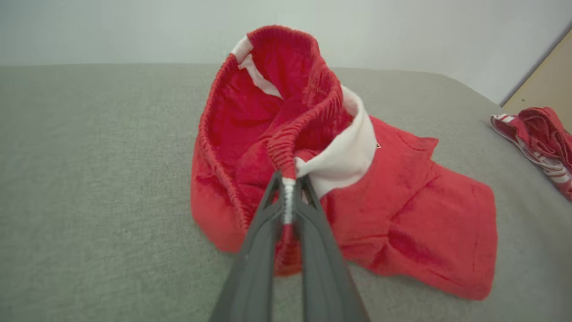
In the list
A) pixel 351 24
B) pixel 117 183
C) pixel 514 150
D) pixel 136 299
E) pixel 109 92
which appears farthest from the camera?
pixel 351 24

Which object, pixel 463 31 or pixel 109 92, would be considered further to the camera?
pixel 463 31

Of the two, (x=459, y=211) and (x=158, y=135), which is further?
(x=158, y=135)

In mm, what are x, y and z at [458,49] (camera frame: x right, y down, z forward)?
(585, -351, 703)

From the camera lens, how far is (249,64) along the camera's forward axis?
0.16 m

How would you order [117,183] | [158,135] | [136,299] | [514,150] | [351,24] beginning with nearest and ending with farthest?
[136,299] → [117,183] → [158,135] → [514,150] → [351,24]

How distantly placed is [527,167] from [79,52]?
0.72 metres

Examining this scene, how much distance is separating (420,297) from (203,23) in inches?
20.02

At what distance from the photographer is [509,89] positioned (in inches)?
39.41

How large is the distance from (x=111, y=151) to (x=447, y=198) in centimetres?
25.4

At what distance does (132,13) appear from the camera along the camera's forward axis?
0.37 meters

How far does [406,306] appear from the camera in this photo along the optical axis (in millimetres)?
131

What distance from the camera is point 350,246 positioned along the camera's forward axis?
0.13m

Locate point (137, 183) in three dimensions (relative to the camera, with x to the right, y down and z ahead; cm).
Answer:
(-10.1, 2.0, 15.0)

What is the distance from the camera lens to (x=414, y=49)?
64.3cm

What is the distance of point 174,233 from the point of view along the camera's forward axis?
132 millimetres

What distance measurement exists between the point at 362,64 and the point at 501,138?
40.2cm

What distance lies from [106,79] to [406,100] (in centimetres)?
39.6

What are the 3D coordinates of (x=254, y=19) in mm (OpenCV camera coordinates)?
(-59, -278, 447)

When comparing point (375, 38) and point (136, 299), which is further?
point (375, 38)

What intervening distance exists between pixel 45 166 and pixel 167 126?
87mm

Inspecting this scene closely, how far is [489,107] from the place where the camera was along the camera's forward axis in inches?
15.27

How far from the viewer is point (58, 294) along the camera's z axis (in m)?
0.10
